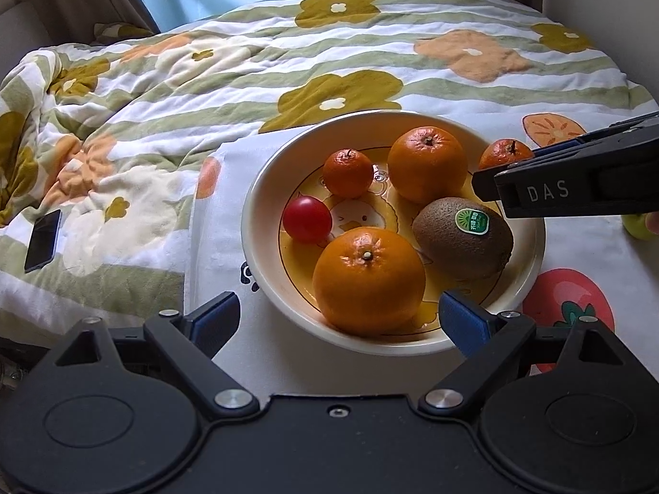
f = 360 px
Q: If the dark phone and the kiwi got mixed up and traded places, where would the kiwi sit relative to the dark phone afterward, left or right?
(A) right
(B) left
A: (B)
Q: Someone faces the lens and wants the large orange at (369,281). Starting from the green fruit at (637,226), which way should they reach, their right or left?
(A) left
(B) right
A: (B)
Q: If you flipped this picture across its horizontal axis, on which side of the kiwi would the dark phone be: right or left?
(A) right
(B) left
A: (B)
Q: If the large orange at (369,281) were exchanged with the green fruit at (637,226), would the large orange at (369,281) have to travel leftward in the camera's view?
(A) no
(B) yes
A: (A)
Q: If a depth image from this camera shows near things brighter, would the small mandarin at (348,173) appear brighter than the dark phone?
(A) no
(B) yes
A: (B)
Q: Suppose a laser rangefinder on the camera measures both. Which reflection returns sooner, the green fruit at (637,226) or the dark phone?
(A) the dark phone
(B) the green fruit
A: (B)
